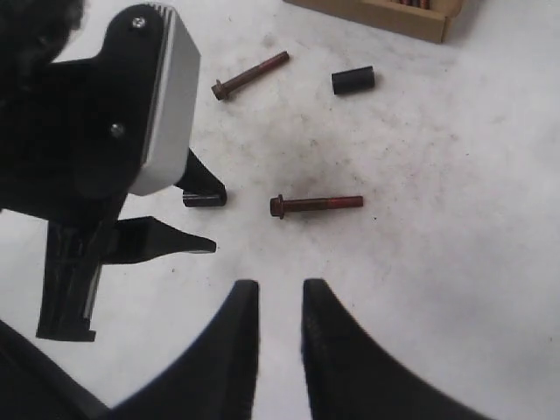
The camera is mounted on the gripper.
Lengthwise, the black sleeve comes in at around 34mm.
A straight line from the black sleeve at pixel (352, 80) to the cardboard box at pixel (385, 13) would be 56mm long.
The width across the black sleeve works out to 18mm.
